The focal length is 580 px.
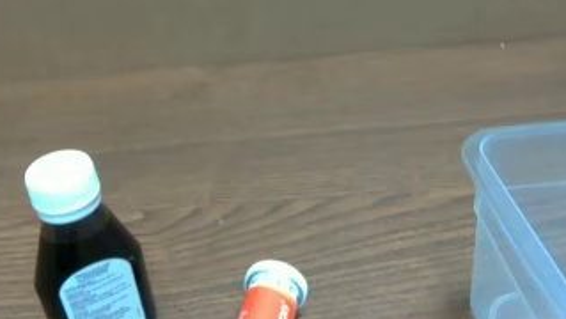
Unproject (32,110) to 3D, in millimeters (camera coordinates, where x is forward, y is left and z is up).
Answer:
(549, 244, 47)

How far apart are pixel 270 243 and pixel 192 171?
0.108m

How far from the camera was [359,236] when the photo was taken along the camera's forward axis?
368 millimetres

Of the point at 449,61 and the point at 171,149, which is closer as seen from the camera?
the point at 171,149

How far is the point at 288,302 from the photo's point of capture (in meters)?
0.292

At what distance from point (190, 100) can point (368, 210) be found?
0.230 metres

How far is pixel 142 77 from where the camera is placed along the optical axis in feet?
1.957

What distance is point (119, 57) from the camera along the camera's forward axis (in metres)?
0.601

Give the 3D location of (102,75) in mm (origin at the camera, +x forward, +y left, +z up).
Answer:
(608, 194, 90)

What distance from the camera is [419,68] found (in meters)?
0.573

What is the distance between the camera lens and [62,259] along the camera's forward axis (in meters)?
0.259

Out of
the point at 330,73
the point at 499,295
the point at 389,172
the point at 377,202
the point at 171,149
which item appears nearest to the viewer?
the point at 499,295

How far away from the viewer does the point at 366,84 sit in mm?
550

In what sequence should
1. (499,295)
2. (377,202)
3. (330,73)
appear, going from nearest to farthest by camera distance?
(499,295)
(377,202)
(330,73)

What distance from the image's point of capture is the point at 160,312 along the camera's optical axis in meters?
0.322

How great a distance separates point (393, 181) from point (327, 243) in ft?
0.265

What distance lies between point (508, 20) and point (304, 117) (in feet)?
0.861

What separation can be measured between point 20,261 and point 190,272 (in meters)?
0.114

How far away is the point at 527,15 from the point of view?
1.970 ft

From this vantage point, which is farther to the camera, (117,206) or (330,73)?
(330,73)

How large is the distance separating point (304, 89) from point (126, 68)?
19.9cm

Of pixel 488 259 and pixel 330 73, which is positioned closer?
pixel 488 259

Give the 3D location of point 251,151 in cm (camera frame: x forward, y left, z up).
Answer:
(46.1, 2.6, 0.6)
